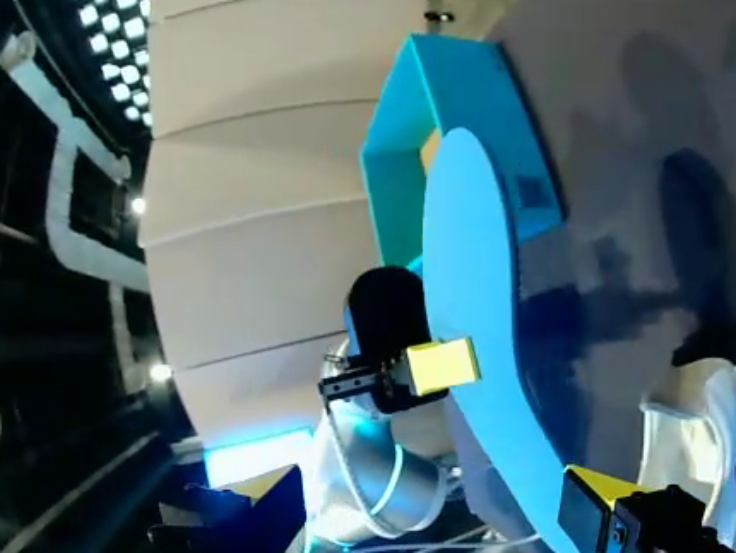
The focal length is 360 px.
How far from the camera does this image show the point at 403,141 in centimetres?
71.7

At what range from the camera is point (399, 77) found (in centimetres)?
50.5

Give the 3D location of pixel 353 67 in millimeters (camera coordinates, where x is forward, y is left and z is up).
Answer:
(2015, 149, 1327)

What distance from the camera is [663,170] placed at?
243mm

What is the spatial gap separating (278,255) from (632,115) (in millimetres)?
1693

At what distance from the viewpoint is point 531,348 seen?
501 mm

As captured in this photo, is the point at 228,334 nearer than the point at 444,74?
No

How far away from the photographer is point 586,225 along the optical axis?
36.0 cm

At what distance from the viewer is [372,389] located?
0.24m

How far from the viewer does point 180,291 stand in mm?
1722

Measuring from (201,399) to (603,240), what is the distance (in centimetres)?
201.6

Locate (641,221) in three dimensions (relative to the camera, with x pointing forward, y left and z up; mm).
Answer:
(281, -263, 68)

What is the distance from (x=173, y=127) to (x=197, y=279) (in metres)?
1.03

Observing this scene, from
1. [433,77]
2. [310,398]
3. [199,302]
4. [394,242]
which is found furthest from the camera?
[310,398]

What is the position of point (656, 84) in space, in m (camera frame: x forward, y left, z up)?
(0.224, -0.252, 0.202)

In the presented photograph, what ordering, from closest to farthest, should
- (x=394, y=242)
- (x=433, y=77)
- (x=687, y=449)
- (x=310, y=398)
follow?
1. (x=687, y=449)
2. (x=433, y=77)
3. (x=394, y=242)
4. (x=310, y=398)

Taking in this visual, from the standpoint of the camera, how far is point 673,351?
0.821 feet

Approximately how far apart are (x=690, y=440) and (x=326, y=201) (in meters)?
1.78

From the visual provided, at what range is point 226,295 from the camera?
177.1cm

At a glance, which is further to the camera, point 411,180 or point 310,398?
point 310,398

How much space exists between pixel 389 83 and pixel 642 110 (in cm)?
37.4

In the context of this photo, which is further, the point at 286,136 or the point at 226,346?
the point at 286,136
